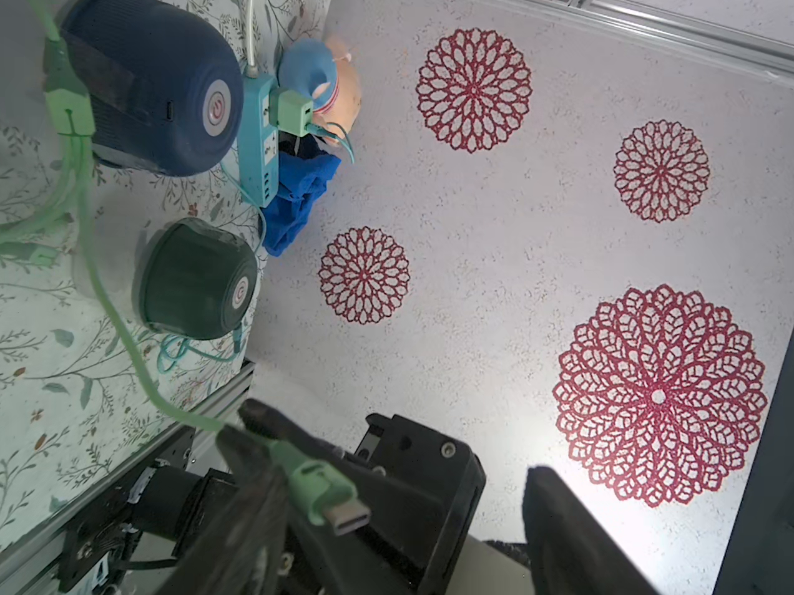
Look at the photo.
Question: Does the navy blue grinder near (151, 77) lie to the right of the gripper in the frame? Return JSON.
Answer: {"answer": false}

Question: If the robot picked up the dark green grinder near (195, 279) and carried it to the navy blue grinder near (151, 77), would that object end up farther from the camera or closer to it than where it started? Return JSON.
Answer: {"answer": "closer"}

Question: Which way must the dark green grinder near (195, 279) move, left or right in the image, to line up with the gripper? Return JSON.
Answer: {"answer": "right"}

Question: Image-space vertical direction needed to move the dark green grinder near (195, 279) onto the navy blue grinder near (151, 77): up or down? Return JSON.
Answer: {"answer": "up"}

